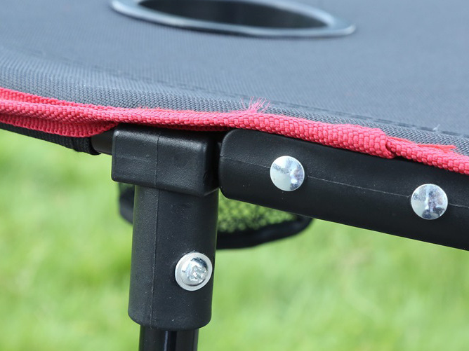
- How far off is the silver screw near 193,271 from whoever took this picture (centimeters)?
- 36.0 cm
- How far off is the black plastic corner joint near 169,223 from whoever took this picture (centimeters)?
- 35.5 cm
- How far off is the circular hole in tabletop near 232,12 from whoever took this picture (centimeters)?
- 56.9 cm
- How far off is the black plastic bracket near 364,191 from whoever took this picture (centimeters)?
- 32.4 cm
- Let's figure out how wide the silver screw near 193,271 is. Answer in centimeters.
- 1.2 cm
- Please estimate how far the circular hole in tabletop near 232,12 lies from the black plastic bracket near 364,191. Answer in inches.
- 10.3 in
